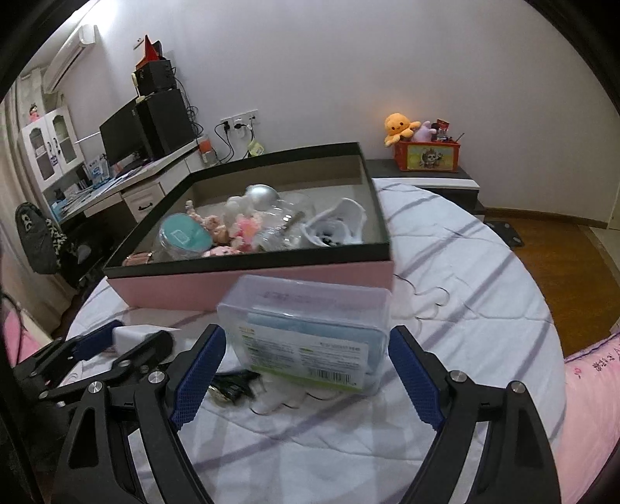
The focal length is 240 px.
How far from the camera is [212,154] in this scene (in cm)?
119.2

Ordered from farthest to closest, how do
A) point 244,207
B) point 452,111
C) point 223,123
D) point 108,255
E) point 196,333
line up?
1. point 108,255
2. point 223,123
3. point 452,111
4. point 244,207
5. point 196,333

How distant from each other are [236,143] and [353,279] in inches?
53.22

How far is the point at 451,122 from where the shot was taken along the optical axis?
937 mm

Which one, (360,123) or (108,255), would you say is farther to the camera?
(108,255)

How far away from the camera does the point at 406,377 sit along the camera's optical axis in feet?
0.287

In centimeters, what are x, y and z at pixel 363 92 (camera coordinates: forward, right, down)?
(94.5, 29.4, -86.8)

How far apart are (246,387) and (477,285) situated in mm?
183

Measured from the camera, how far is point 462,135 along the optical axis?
966 mm

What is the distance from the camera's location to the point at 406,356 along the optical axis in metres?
0.089

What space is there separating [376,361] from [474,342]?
8.0 cm

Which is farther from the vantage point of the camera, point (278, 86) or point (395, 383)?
point (278, 86)

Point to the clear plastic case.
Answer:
(306, 330)

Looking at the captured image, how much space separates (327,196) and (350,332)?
22.6cm

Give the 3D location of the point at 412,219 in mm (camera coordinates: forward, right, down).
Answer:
(227, 111, -48)

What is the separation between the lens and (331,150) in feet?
0.975

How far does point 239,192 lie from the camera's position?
34.2 cm

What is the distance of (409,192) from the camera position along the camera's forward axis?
270 mm
